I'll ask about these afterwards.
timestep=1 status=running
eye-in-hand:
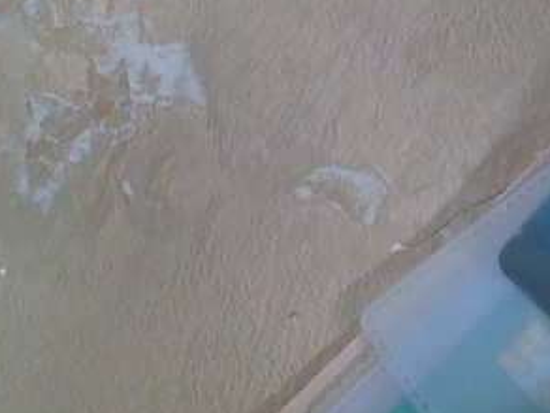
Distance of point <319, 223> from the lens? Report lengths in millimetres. 124
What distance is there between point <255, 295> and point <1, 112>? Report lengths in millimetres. 65
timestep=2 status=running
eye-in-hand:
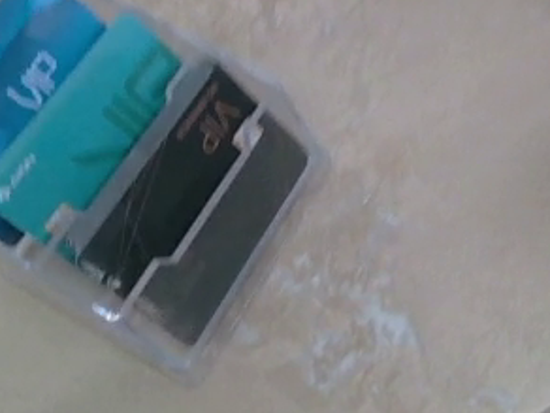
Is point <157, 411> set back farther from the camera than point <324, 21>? No.
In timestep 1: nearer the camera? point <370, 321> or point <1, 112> point <370, 321>
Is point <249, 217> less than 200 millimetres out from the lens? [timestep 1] Yes.
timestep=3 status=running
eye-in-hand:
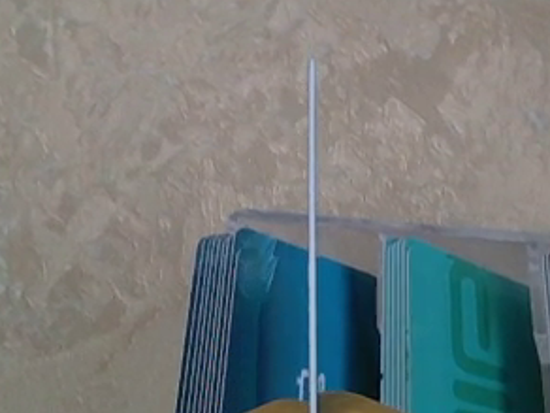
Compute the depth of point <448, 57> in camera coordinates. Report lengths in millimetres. 247
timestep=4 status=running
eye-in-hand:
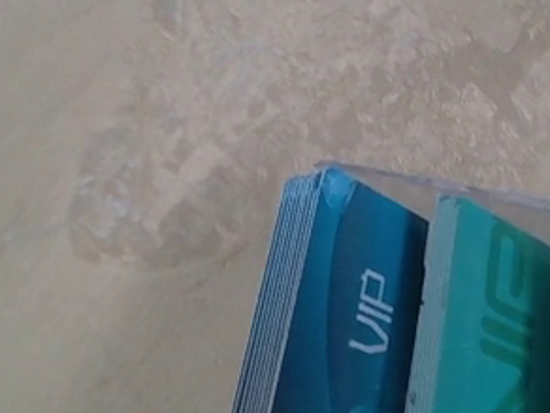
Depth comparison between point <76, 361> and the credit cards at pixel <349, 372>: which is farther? point <76, 361>
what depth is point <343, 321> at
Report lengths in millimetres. 181
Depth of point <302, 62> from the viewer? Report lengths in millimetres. 292
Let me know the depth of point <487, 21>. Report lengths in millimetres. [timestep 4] 281
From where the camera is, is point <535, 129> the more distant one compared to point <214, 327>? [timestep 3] Yes.
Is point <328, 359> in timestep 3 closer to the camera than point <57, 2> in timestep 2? Yes.
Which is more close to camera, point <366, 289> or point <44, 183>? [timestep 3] point <366, 289>
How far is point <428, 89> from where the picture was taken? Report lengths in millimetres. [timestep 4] 274
